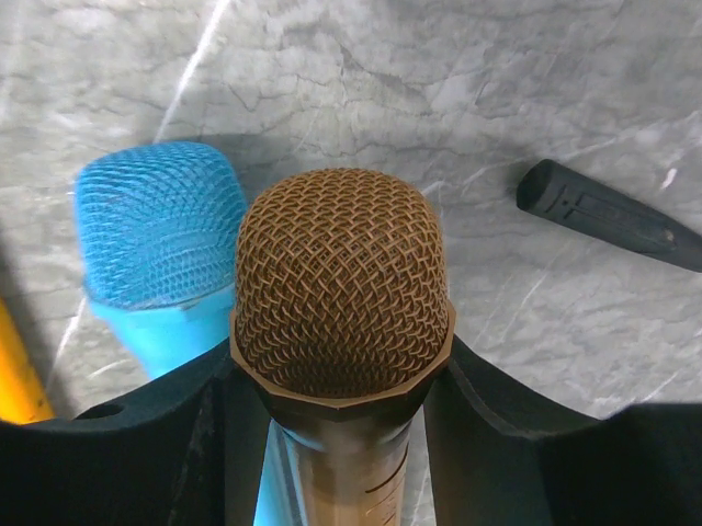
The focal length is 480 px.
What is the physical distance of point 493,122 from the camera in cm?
15.1

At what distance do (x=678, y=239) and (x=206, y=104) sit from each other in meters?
0.164

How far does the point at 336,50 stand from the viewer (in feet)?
0.451

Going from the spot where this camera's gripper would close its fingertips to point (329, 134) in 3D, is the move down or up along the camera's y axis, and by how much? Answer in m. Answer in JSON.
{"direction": "up", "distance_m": 0.058}

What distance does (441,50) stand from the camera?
0.139 m

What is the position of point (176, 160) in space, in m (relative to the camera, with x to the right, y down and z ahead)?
(-0.044, -0.026, 0.120)

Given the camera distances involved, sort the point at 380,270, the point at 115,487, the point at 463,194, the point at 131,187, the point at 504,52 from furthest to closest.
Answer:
1. the point at 463,194
2. the point at 504,52
3. the point at 131,187
4. the point at 380,270
5. the point at 115,487

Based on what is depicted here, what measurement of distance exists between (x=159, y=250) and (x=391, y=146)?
77 millimetres

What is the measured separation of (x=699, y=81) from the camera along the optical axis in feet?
0.489

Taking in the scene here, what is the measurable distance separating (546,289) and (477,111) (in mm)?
77

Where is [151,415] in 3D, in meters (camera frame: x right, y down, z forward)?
(-0.029, 0.022, 0.070)

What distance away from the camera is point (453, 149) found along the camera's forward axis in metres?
0.154

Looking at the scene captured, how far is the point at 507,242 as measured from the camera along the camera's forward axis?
0.564ft

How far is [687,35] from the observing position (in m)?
0.142

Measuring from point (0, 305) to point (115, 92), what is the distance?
0.082 m

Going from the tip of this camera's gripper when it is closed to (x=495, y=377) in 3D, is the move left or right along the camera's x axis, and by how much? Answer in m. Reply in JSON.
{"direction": "right", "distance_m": 0.029}

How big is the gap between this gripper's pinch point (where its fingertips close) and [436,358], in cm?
5.5

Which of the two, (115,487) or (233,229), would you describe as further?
(233,229)

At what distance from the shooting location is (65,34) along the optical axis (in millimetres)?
130

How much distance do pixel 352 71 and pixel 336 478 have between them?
11.2 centimetres

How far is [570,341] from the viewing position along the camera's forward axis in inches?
7.75

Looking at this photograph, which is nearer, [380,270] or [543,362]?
[380,270]

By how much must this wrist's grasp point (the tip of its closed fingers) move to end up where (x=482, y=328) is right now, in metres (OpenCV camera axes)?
(0.054, 0.008, 0.040)

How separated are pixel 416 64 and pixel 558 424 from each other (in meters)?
0.125

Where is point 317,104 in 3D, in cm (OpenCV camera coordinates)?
(-1.0, -4.8, 14.4)

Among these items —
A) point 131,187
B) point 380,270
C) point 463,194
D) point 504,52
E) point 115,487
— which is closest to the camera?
point 115,487

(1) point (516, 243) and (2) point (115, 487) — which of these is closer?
(2) point (115, 487)
